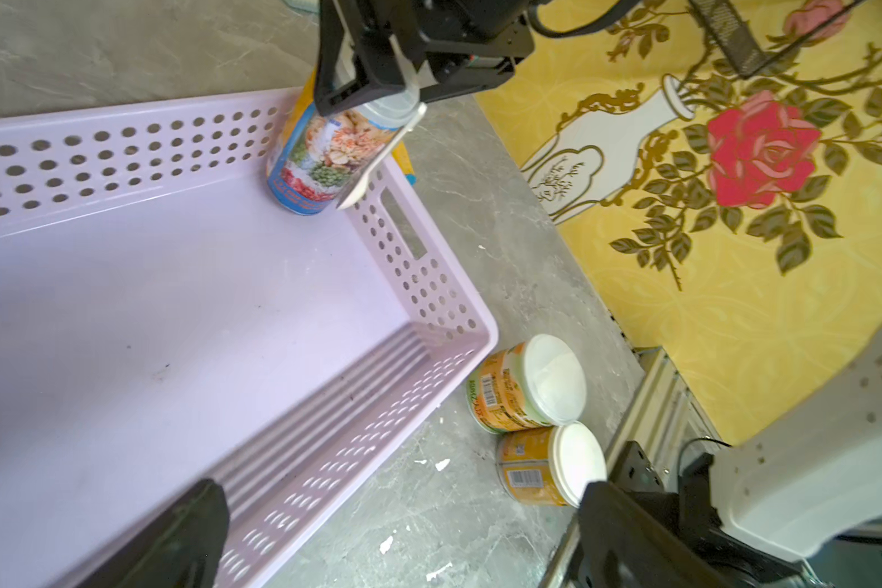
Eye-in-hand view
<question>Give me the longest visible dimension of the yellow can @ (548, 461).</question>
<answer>9.5 centimetres</answer>
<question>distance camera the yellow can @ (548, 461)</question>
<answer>32.2 centimetres</answer>
